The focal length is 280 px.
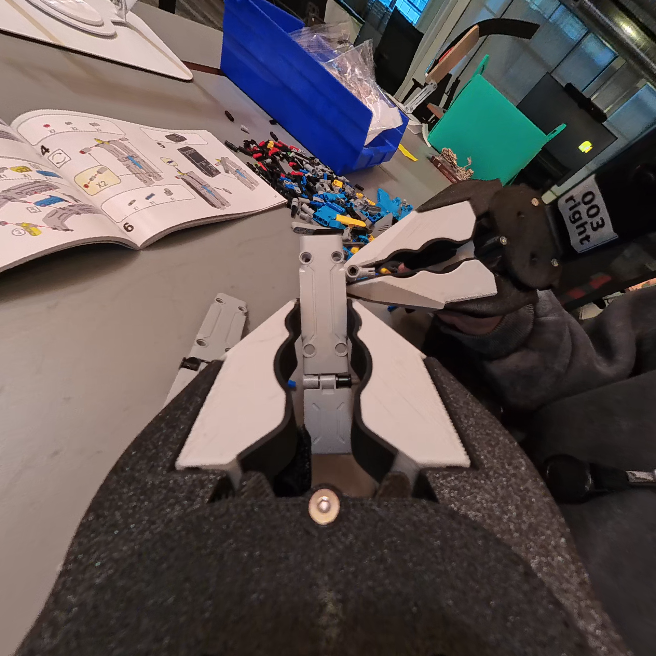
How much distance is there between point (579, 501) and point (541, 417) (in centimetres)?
7.8

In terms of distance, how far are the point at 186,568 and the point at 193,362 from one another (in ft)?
0.373

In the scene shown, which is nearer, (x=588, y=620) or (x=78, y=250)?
(x=588, y=620)

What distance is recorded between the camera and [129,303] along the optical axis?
174 millimetres

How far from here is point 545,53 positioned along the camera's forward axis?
4.663 metres

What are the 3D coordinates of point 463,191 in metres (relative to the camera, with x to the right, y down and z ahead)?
(0.088, -0.088, 0.178)

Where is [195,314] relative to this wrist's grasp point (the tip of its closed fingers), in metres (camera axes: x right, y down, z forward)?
(-0.092, 0.005, 0.040)

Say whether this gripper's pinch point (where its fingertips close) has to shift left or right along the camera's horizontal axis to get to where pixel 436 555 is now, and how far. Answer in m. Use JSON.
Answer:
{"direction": "right", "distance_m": 0.018}

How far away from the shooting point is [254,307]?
0.222 m

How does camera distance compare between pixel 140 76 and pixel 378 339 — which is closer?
pixel 378 339

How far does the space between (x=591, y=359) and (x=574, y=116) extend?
634.5 cm

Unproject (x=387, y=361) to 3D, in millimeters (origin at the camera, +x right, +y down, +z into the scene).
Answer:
(20, 11, 92)

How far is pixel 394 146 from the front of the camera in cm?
56.3

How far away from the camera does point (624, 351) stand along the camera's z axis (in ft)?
0.832

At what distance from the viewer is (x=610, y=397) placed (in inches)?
8.95

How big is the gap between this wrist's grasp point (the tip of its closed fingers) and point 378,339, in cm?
5.6

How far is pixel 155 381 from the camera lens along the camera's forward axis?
0.514ft

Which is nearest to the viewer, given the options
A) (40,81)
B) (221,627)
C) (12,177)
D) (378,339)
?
(221,627)

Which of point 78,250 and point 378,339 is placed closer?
point 378,339

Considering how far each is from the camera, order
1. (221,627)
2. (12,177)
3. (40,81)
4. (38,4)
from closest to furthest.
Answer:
(221,627), (12,177), (40,81), (38,4)

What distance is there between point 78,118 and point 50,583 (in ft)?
0.983

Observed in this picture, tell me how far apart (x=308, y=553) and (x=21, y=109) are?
35.4cm

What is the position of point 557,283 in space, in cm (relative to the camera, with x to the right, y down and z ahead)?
(15.6, -3.0, 18.7)

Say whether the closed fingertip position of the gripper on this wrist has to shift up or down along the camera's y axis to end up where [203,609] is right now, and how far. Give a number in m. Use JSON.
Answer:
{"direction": "down", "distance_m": 0.055}

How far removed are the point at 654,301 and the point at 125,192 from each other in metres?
0.477

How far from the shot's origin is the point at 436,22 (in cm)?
471.7

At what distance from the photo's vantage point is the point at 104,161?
20.7 cm
